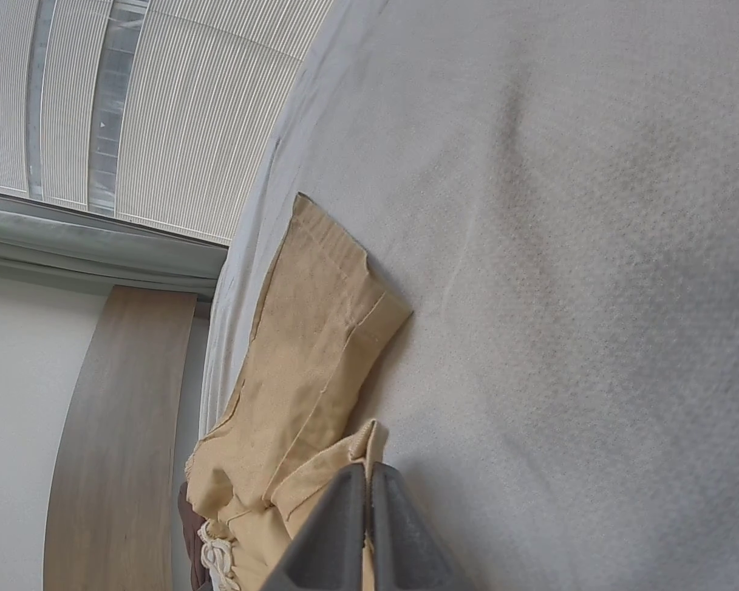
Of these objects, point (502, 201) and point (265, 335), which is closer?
point (502, 201)

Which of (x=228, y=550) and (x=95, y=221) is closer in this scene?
(x=228, y=550)

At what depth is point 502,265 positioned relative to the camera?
0.093 meters

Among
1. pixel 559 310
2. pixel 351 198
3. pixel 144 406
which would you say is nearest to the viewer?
pixel 559 310

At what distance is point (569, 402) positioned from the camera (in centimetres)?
6.7

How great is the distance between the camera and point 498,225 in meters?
0.097

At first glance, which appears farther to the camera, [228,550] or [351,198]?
[228,550]

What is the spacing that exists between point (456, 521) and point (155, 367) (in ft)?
4.150

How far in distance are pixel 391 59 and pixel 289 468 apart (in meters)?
0.276

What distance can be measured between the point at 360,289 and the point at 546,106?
100 millimetres

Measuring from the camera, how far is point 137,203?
3.775 feet

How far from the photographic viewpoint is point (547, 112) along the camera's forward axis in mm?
84

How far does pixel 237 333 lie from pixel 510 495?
55.8 cm

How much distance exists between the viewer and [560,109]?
0.080 m

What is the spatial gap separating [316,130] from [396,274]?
29.1 cm

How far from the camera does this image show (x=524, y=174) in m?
0.090

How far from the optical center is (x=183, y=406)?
995mm

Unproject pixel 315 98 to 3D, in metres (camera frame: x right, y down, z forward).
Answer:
(-0.078, -0.288, 0.412)

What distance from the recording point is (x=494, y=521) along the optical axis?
76 millimetres

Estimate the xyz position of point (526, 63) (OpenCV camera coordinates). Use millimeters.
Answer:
(58, -86, 94)

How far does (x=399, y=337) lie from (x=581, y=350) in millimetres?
78

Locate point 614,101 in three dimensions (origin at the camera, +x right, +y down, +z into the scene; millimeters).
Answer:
(66, -53, 64)

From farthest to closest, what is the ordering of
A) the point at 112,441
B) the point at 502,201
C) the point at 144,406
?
1. the point at 144,406
2. the point at 112,441
3. the point at 502,201
